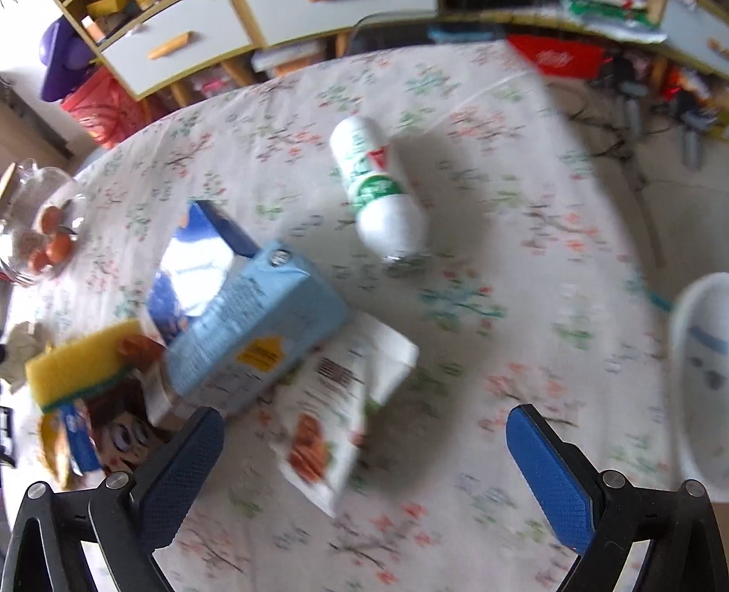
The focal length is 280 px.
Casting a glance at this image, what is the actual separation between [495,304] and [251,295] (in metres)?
0.121

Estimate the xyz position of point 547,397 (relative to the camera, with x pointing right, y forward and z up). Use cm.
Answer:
(9.6, 13.3, -4.9)

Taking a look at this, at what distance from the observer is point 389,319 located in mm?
162

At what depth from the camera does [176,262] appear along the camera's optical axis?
14.9cm

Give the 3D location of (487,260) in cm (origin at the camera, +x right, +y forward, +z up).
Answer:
(7.0, 16.1, 2.4)

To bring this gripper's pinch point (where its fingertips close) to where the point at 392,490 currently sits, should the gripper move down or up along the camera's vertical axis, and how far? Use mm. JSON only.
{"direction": "down", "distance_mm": 59}

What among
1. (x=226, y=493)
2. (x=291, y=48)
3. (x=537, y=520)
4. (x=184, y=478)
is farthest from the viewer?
(x=291, y=48)

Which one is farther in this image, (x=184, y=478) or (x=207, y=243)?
(x=207, y=243)

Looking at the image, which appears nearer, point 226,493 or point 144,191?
point 226,493

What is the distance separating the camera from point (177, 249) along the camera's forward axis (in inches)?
5.92

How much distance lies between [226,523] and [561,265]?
0.847 ft

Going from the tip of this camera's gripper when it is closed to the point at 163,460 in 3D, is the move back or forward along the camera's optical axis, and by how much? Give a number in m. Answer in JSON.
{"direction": "back", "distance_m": 0.065}

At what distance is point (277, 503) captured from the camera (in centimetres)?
14.3

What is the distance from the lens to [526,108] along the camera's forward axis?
0.176 meters

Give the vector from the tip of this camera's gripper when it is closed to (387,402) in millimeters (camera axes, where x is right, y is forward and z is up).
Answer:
(12, 21, -14)

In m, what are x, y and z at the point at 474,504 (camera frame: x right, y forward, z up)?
(0.057, 0.124, -0.103)

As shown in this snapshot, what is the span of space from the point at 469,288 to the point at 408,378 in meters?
0.057

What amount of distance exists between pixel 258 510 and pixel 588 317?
22.1cm

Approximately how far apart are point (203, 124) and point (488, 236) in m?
0.303

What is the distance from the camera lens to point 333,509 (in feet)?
0.444

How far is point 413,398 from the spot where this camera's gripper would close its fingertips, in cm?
3.3

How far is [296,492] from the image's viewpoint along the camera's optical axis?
0.144 metres

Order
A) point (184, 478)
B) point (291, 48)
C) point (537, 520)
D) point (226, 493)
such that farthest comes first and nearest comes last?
point (291, 48)
point (226, 493)
point (537, 520)
point (184, 478)

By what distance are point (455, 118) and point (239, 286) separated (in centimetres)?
19.4

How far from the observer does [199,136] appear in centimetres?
25.1

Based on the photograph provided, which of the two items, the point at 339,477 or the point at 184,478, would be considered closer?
the point at 184,478

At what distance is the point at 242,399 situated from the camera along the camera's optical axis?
14.5 centimetres
